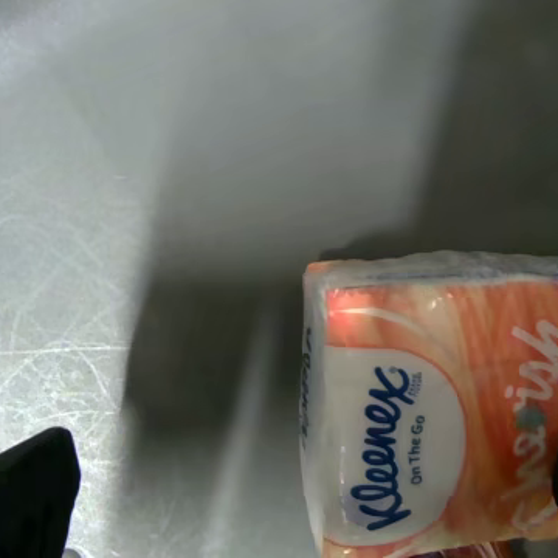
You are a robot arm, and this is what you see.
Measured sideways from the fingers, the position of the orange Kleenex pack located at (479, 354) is 30 millimeters to the right.
